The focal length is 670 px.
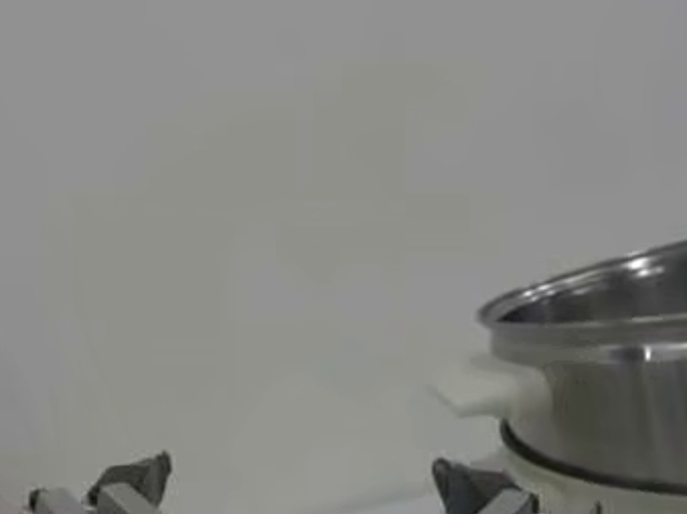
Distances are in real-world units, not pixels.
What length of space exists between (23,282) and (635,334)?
1.995 feet

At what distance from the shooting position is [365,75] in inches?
27.97

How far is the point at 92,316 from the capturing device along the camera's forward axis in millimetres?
691

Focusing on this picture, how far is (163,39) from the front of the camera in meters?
0.690

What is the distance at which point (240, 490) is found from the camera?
27.84 inches

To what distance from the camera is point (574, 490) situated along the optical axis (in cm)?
32.6

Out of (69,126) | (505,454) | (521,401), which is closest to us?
(521,401)

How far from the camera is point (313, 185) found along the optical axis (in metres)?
0.708

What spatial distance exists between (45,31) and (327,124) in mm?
307

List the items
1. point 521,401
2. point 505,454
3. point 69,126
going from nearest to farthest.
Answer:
point 521,401
point 505,454
point 69,126

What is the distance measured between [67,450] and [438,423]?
1.333ft

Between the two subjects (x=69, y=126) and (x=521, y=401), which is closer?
(x=521, y=401)

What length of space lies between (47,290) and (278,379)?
0.266 meters

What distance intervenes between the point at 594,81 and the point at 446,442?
408mm

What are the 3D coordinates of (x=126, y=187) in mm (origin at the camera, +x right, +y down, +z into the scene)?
(-230, -73, 691)

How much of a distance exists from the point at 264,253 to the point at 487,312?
12.48 inches

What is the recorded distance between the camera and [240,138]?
2.297ft

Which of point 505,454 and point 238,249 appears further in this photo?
point 238,249

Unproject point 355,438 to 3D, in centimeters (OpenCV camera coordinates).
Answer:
(1.2, 19.7, 71.8)

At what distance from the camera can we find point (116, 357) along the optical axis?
0.694m

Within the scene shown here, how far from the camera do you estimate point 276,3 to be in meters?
0.700

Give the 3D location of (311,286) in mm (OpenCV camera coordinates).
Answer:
(-36, 32, 711)

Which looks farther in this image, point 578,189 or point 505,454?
point 578,189
